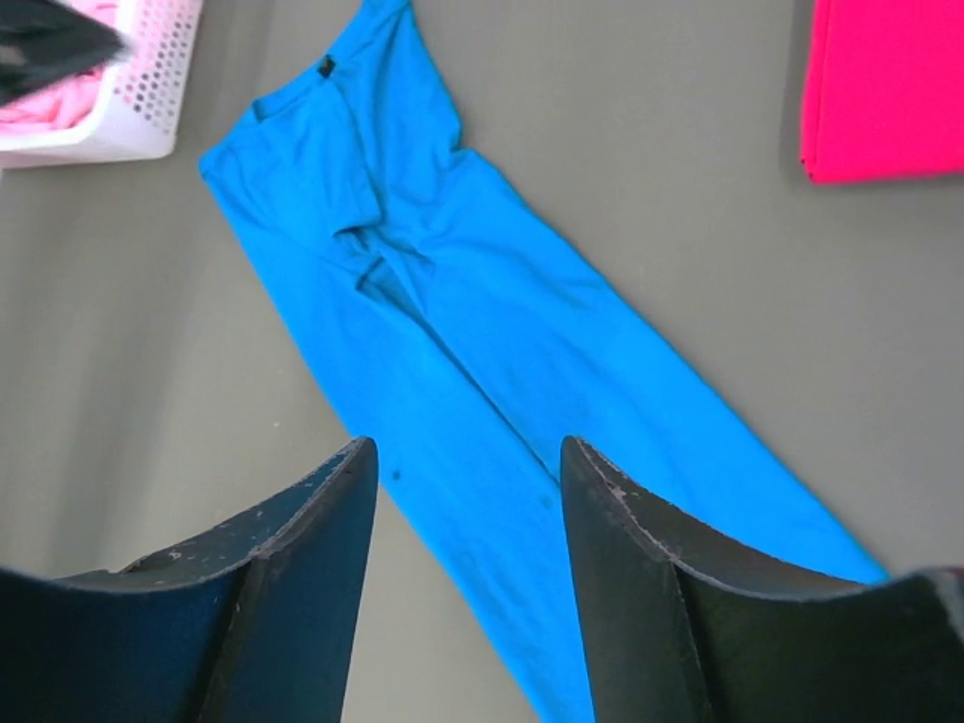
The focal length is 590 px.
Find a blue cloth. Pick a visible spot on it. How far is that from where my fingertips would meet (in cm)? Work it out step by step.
Where the fingertips would meet: pixel (467, 446), depth: about 14.9 cm
Blue cloth: pixel (463, 342), depth: about 44.8 cm
Ahead = object depth - fingertip depth = 44.8 - 14.9 = 29.9 cm
Right of the fingertips: about -1.0 cm
Down from the fingertips: about -3.8 cm
Distance = sqrt(ahead^2 + right^2 + down^2) = sqrt(29.9^2 + (-1.0)^2 + (-3.8)^2) = 30.2 cm
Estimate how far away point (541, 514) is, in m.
0.410
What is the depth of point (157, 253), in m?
0.576
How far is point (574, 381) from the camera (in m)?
0.416
